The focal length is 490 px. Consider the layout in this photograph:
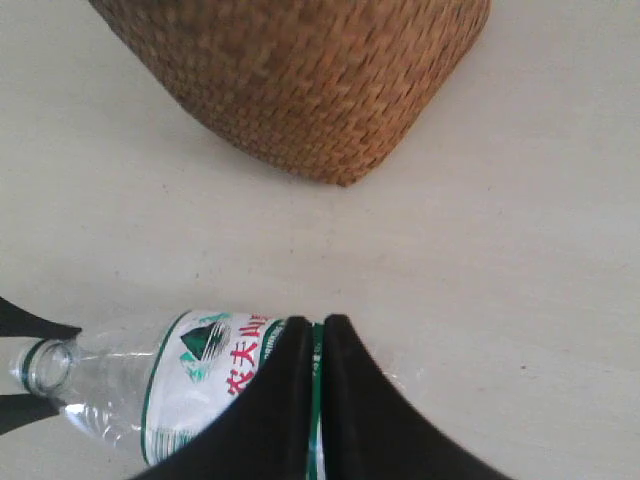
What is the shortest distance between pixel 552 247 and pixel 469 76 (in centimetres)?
12.4

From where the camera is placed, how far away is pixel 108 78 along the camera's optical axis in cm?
44.8

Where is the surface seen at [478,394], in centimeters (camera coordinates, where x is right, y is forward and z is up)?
(7.9, 24.4, -8.6)

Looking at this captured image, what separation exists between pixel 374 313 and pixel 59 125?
1.109 ft

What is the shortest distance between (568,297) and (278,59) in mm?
184

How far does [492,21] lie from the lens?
0.330 metres

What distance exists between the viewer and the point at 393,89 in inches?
10.15

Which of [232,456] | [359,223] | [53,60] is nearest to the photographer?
[232,456]

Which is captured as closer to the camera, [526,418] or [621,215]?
[526,418]

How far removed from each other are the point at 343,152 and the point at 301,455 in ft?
0.760

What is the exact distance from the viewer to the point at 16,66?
0.508 metres

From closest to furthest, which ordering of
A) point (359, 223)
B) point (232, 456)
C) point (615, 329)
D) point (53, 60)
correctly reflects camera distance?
point (232, 456) < point (615, 329) < point (359, 223) < point (53, 60)

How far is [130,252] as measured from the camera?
35.3 cm

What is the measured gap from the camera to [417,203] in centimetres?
29.6

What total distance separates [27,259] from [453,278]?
318 millimetres

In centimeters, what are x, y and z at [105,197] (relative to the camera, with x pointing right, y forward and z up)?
(-16.5, 38.5, 1.7)

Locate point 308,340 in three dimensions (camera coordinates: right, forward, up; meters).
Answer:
(-0.002, 0.101, -0.025)

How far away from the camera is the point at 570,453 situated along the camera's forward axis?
0.732ft

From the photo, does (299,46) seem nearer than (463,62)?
Yes

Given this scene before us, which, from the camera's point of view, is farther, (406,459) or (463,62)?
(463,62)

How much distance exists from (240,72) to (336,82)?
0.046 metres

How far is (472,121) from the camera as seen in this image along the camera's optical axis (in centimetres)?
30.6

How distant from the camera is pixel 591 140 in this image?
277mm
